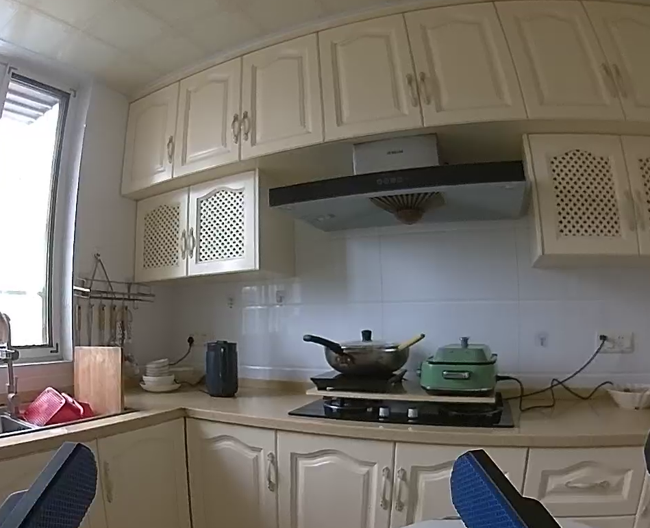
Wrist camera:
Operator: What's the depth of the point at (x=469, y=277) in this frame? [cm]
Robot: 152.3 cm.
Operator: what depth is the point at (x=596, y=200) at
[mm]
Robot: 1147 mm.
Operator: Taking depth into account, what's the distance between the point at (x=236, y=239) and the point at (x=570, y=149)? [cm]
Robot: 122.3 cm.
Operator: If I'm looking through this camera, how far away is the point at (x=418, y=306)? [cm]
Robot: 158.1 cm.
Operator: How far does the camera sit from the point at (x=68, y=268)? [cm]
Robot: 162.2 cm.
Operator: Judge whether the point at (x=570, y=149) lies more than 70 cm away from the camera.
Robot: Yep.
